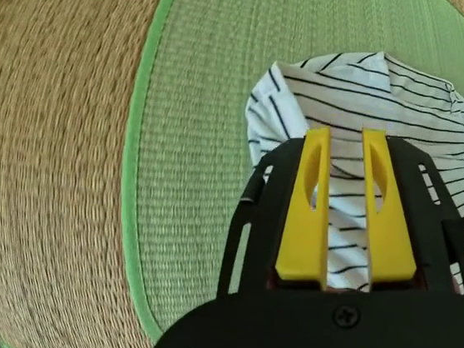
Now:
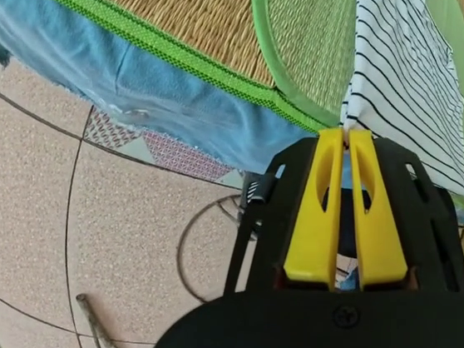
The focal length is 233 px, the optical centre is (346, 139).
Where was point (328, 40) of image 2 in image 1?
hidden
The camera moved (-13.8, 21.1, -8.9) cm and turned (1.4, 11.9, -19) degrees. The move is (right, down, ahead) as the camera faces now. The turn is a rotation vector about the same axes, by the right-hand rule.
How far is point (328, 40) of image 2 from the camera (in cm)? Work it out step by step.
Same point in image 1: hidden, so can't triangulate
Depth by eye ≈ 21.8 cm
